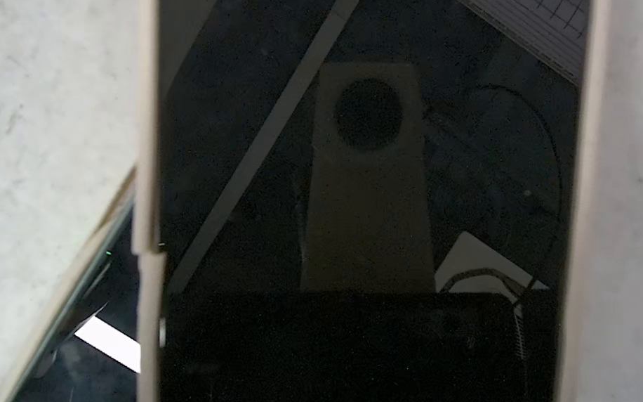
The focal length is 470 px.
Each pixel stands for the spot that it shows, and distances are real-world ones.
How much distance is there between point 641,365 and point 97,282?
115 mm

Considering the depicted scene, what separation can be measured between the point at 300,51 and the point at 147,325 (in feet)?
0.18

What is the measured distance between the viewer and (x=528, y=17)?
86 mm

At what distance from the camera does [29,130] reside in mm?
108

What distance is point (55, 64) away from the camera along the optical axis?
4.11 inches

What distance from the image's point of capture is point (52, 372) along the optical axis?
0.10m

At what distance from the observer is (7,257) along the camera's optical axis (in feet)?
0.37

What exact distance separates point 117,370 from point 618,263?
107 mm

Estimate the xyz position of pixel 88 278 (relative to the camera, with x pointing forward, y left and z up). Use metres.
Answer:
(0.104, 0.047, -0.015)

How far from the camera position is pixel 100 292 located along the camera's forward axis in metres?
0.10

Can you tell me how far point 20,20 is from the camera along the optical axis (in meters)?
0.10

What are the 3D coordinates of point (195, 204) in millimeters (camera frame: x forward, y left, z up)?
(96, 24, 0)

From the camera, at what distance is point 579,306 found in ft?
0.31

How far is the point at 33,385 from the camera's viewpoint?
103mm

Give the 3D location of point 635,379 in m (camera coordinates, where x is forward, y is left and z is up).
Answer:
(0.099, -0.069, -0.037)

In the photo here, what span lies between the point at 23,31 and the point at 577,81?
0.373ft

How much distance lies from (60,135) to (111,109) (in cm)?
1.3
